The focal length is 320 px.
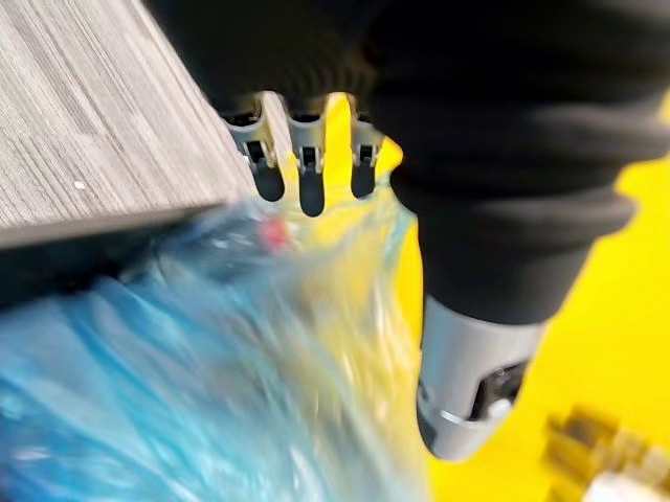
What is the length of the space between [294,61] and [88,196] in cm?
67.3

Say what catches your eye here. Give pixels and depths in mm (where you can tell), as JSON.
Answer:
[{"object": "yellow lid", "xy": [597, 335], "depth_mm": 250}, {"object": "blue translucent bag", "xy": [158, 397]}]

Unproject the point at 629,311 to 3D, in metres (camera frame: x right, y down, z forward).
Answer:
(0.218, 0.039, 0.241)

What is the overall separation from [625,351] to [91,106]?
0.898 meters

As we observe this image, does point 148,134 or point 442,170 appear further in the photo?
point 148,134

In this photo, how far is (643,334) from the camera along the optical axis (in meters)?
0.237

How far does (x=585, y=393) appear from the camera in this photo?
25.2 cm

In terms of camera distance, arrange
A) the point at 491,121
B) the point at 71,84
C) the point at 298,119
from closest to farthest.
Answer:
the point at 491,121, the point at 298,119, the point at 71,84

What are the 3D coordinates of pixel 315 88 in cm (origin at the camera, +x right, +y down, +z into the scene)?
(-0.7, -3.9, 7.3)

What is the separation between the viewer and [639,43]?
1.60 inches

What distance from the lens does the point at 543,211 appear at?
50mm

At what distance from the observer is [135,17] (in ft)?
2.646

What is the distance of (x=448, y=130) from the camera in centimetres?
5.3

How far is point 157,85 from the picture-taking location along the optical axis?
30.86 inches

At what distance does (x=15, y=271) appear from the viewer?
4.83 inches

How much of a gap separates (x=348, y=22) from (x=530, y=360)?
0.070 meters

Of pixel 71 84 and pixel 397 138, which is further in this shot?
pixel 71 84

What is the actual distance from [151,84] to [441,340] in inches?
38.01
